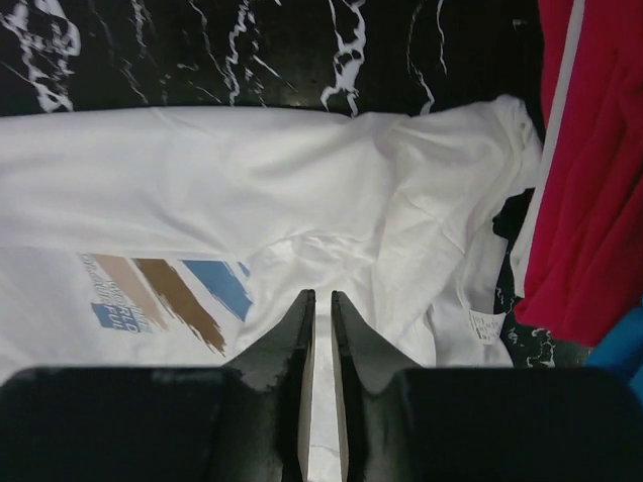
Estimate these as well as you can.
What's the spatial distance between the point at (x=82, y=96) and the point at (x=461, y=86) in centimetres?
roughly 25.1cm
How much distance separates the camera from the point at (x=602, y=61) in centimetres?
roughly 13.2cm
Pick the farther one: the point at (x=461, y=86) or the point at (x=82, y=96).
the point at (x=82, y=96)
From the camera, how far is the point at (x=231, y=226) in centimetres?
roughly 28.5cm
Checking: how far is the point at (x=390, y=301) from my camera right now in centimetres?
roughly 26.3cm
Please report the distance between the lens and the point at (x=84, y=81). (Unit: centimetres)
roughly 27.0cm
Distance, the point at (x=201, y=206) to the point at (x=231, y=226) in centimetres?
roughly 2.6cm
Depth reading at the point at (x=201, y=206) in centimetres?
roughly 28.5cm
